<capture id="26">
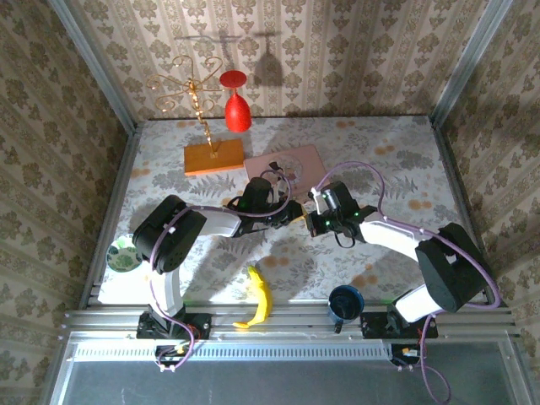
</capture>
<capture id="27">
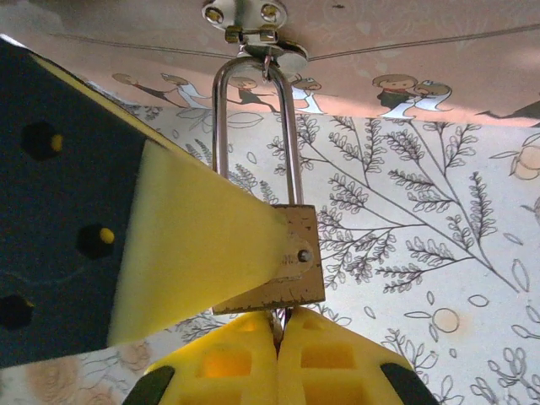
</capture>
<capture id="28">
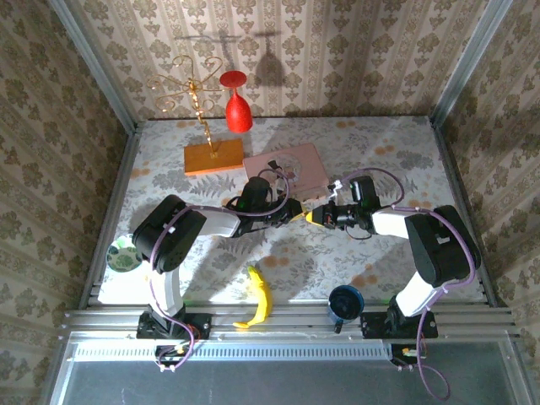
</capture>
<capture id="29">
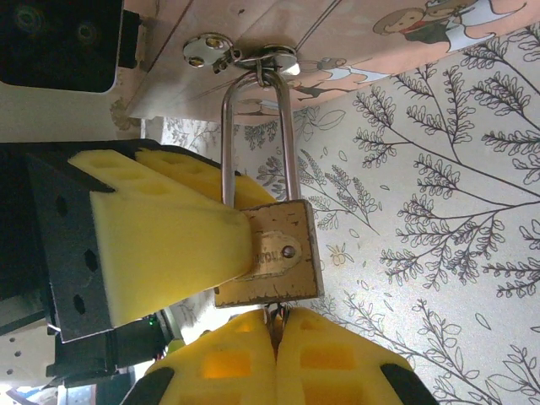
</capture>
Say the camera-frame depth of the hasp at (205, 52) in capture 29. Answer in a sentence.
In camera coordinates, the hasp at (205, 52) in capture 29 has a depth of 4.0 inches.
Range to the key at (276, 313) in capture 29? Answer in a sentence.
The key at (276, 313) in capture 29 is at a depth of 3.5 inches.
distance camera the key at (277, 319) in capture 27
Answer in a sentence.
The key at (277, 319) in capture 27 lies at roughly 3.3 inches from the camera.
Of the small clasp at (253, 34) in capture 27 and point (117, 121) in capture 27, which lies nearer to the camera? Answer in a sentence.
Between point (117, 121) in capture 27 and the small clasp at (253, 34) in capture 27, the nearer to the camera turns out to be point (117, 121) in capture 27.
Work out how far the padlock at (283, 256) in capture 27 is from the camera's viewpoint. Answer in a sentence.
The camera depth at the padlock at (283, 256) in capture 27 is 3.2 inches.
